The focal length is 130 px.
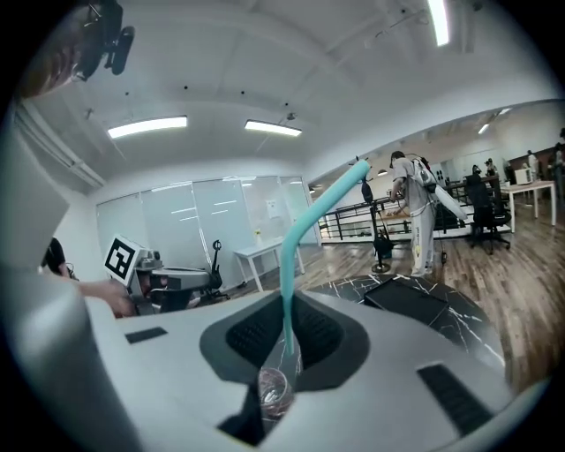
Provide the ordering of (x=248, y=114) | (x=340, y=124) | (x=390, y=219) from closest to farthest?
(x=390, y=219), (x=248, y=114), (x=340, y=124)

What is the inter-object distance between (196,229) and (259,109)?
9.566 feet

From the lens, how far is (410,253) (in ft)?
6.016

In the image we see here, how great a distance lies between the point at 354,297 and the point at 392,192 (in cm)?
144.3

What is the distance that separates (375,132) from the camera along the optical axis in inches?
93.12

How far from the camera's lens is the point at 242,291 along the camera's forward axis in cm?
236.6

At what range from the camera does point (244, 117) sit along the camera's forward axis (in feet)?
8.128

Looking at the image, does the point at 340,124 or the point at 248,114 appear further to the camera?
the point at 340,124

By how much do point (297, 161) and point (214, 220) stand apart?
10.708 ft

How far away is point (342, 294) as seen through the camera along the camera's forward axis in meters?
0.548

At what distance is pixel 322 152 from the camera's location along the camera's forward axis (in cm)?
365.0

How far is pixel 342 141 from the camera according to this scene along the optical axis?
308.3 centimetres

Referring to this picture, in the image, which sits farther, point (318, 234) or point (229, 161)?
point (318, 234)

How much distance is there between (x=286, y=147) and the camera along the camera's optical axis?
4.017m

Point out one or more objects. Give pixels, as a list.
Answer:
- straw (289, 292)

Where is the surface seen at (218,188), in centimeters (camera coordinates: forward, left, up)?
(277.6, 155.7, 82.7)

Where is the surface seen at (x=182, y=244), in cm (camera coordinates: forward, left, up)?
(223.3, 208.0, -40.2)

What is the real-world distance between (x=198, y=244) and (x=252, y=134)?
10.017 ft
